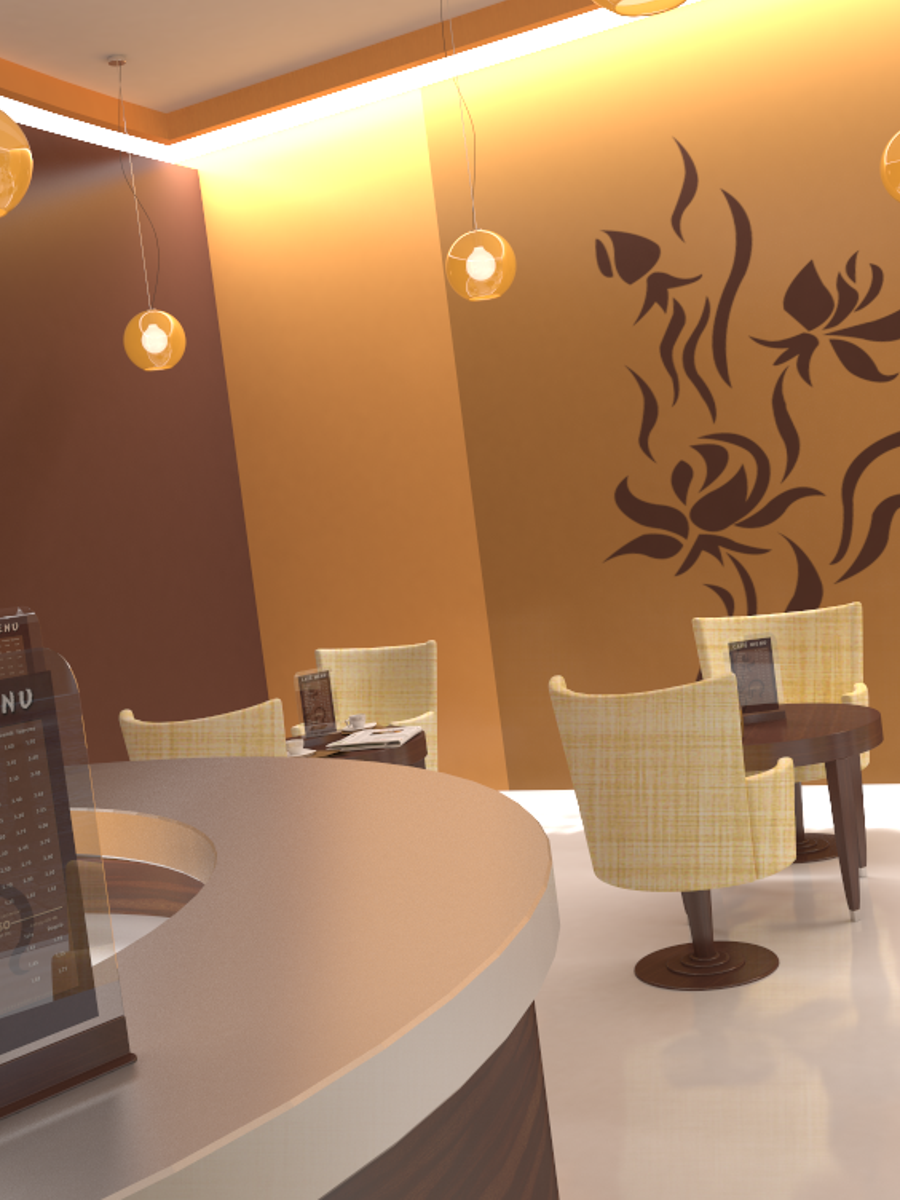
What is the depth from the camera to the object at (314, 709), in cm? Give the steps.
Edge pixels: (313, 671), (321, 748)
Physical size across the line of sight ≈ 34.2 cm
Apparent size = √((321 − 313)² + (748 − 671)²) = 77 px
Focal length ≈ 1420 px
Depth = focal length × physical size ÷ apparent size = 1420 × 34.2 ÷ 77 = 630.7 cm
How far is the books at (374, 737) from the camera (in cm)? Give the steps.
Edge pixels: (330, 742), (422, 733)
Physical size across the line of sight ≈ 39.8 cm
Apparent size = √((422 − 330)² + (742 − 733)²) = 92 px
Depth = focal length × physical size ÷ apparent size = 1420 × 39.8 ÷ 92 = 614.3 cm
